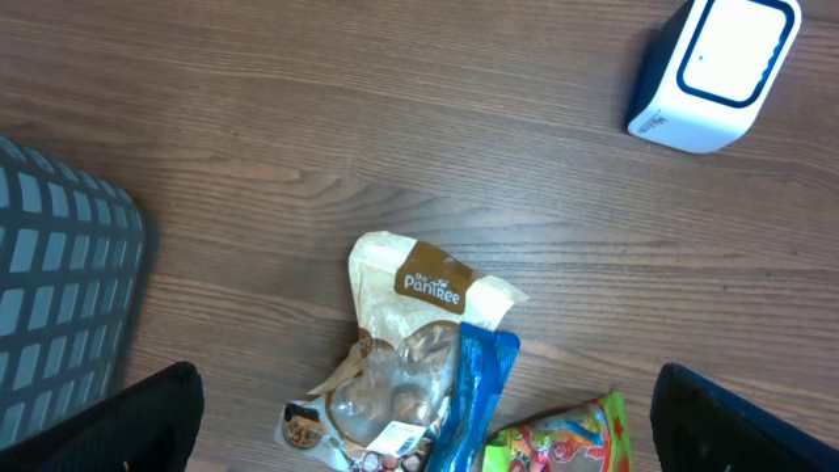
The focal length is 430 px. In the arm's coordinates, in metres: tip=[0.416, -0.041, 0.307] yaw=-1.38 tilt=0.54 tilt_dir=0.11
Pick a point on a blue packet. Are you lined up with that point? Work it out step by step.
Blue packet: at (488, 348)
Where the gripper would land: (403, 304)
Error right in the image: about 0.076 m
Error up in the image: about -0.039 m
Image right, in the arm's axes = (cos(yaw), sin(yaw)) = (cos(-1.38), sin(-1.38)) = (0.190, -0.982)
Image up, in the arm's axes = (-sin(yaw), cos(yaw)) = (0.982, 0.190)
Move = error right * image right + error up * image up = 0.076 * (0.190, -0.982) + (-0.039) * (0.982, 0.190) = (-0.024, -0.082) m
Target = tip + move = (0.416, -0.041) + (-0.024, -0.082) = (0.392, -0.123) m
Length of the move = sqrt((-0.024)^2 + (-0.082)^2) = 0.085 m
Lined up (within 0.02 m)? 0.085 >= 0.02, so no
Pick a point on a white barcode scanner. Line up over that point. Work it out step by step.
White barcode scanner: at (717, 51)
Where the gripper would land: (403, 304)
Error right in the image: about 0.259 m
Error up in the image: about 0.215 m
Image right, in the arm's axes = (cos(yaw), sin(yaw)) = (cos(-1.38), sin(-1.38)) = (0.190, -0.982)
Image up, in the arm's axes = (-sin(yaw), cos(yaw)) = (0.982, 0.190)
Move = error right * image right + error up * image up = 0.259 * (0.190, -0.982) + 0.215 * (0.982, 0.190) = (0.260, -0.213) m
Target = tip + move = (0.416, -0.041) + (0.260, -0.213) = (0.676, -0.254) m
Length of the move = sqrt(0.260^2 + (-0.213)^2) = 0.336 m
Lined up to begin with (within 0.02 m)? 0.336 >= 0.02, so no
